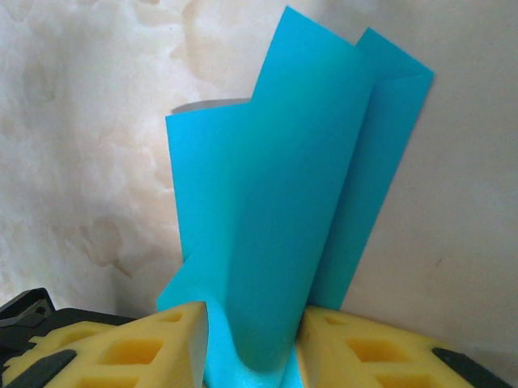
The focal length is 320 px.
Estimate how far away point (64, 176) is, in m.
0.16
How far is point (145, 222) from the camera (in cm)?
12.9
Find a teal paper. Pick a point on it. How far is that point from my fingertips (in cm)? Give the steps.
Where the fingertips would meet: at (261, 317), depth ~ 9.3 cm
Teal paper: at (261, 166), depth ~ 7.7 cm
Ahead = object depth - fingertip depth = 7.7 - 9.3 = -1.6 cm
Right of the fingertips ~ 0.0 cm
Down from the fingertips ~ -4.3 cm
Distance = sqrt(ahead**2 + right**2 + down**2) = sqrt((-1.6)**2 + 0.0**2 + (-4.3)**2) = 4.6 cm
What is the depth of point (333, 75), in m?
0.07
